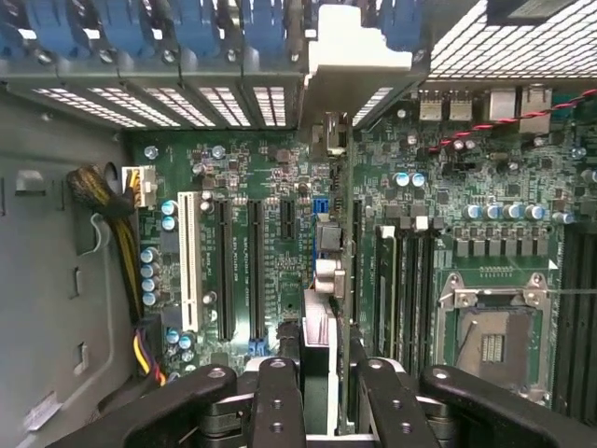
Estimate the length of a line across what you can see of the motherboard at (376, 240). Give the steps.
Real size ≈ 27.6 cm
Edge pixels: (139, 223), (562, 254)
Size in the image = √((562 − 139)² + (254 − 223)²) = 424 px
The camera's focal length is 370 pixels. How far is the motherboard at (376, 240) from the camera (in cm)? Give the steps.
Depth = focal length × real size / size in the image = 370 × 27.6 / 424 = 24.1 cm
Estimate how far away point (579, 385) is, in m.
0.248
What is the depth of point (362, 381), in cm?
9.9
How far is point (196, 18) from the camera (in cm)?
10.3
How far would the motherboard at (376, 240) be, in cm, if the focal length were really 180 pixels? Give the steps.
Depth = focal length × real size / size in the image = 180 × 27.6 / 424 = 11.7 cm
